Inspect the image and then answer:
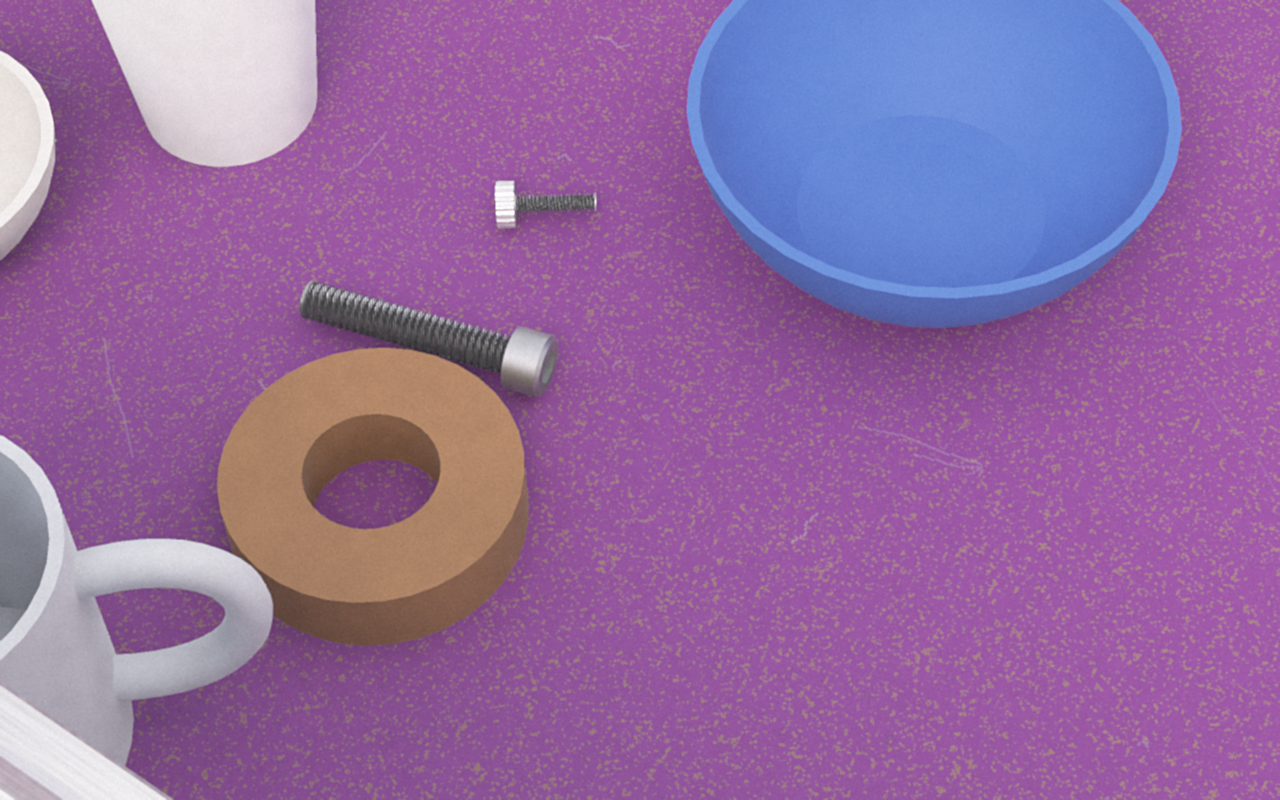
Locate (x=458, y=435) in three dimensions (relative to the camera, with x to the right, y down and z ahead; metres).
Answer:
(-0.042, 0.008, 0.577)

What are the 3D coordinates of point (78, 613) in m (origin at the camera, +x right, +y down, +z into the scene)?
(-0.114, 0.043, 0.505)

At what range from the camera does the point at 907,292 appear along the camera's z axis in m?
0.568

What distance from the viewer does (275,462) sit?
57.3 cm

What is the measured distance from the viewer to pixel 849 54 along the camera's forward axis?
25.49 inches

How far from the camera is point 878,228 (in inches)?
24.81

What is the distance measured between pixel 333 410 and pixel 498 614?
62mm

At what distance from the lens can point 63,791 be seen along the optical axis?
0.296 meters

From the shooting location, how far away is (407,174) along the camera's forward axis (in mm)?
649

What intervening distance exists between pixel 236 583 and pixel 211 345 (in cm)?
12.0

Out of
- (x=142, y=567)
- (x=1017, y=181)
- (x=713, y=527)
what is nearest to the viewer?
(x=142, y=567)

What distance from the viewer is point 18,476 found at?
511mm

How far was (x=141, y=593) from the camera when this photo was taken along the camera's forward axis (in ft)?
1.888

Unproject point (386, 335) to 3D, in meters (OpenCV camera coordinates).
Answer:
(-0.062, -0.016, 0.607)

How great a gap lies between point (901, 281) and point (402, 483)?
0.134 meters

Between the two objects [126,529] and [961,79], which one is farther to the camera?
[961,79]

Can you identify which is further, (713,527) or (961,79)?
(961,79)

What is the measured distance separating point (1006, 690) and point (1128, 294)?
0.119 meters

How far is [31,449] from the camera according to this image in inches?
23.61

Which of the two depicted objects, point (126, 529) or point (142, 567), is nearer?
point (142, 567)

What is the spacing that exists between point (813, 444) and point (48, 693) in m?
0.193

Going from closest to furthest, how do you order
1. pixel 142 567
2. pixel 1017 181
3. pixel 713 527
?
pixel 142 567 → pixel 713 527 → pixel 1017 181

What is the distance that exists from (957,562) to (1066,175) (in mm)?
115
